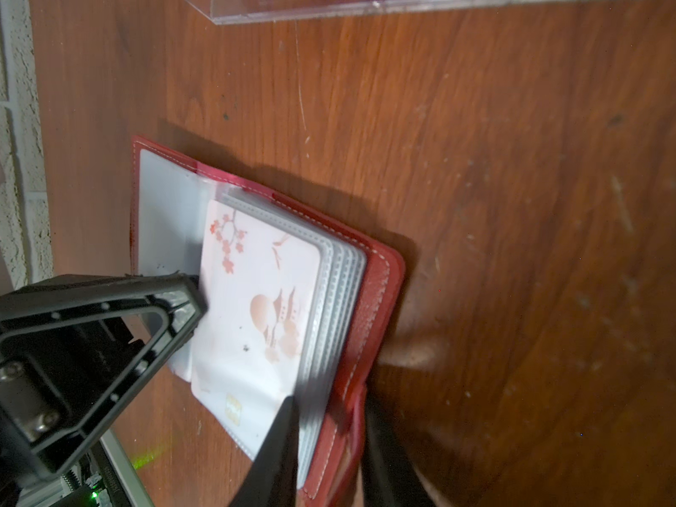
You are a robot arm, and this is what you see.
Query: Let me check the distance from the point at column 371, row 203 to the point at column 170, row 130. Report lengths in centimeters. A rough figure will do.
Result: 13 centimeters
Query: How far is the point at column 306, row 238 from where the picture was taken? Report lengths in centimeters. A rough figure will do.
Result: 8 centimeters
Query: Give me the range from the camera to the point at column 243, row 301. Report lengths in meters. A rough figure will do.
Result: 0.10 meters
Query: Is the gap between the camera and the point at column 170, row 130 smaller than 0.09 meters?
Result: no
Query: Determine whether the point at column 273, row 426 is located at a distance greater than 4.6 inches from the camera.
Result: no
